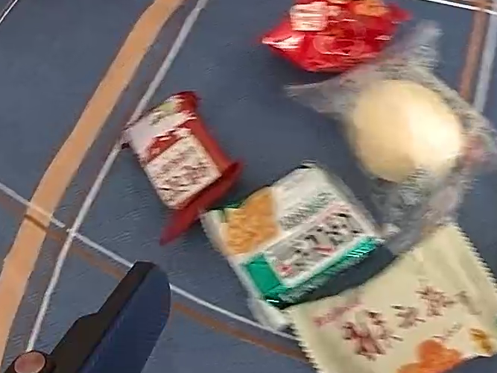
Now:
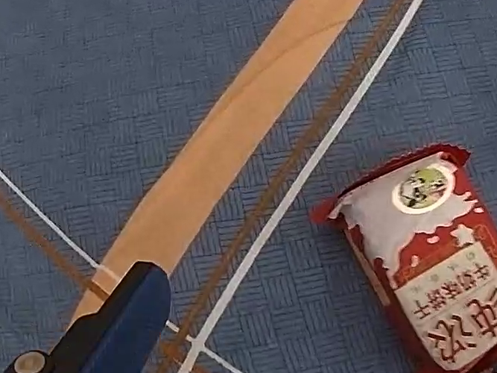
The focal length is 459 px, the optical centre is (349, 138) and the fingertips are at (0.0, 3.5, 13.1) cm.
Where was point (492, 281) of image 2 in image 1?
[198, 154]
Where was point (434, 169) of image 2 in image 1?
[169, 103]
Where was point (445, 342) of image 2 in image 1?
[169, 190]
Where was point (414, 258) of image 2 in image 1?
[154, 149]
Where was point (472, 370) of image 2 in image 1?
[188, 206]
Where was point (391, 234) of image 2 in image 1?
[143, 140]
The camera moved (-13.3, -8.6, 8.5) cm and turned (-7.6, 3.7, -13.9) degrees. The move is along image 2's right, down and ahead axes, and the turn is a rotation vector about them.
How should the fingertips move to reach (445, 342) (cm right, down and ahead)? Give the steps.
In image 1: (169, 190)
Lens distortion: too large to triangulate
Depth ≈ 12.5 cm
Right of the camera ≈ 2.8 cm
Down from the camera ≈ 6.0 cm
Offset = (right, down, depth) - fingertips = (2.8, 6.0, 12.5) - (0.0, 3.5, 13.1) = (2.8, 2.5, -0.6) cm
Would closing now pinch that exact spot? no
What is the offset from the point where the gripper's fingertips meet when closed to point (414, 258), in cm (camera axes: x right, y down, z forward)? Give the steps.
In image 1: (154, 149)
Lens distortion: too large to triangulate
Depth ≈ 13.3 cm
Right of the camera = (x - centre x) · depth / focal length = (414 - 349) · 13.3 / 459 = 1.9 cm
Down from the camera = (y - centre y) · depth / focal length = (258 - 138) · 13.3 / 459 = 3.5 cm
Offset = (right, down, depth) - fingertips = (1.9, 3.5, 13.3) - (0.0, 3.5, 13.1) = (1.9, 0.0, 0.2) cm
Would closing now pinch that exact spot? yes
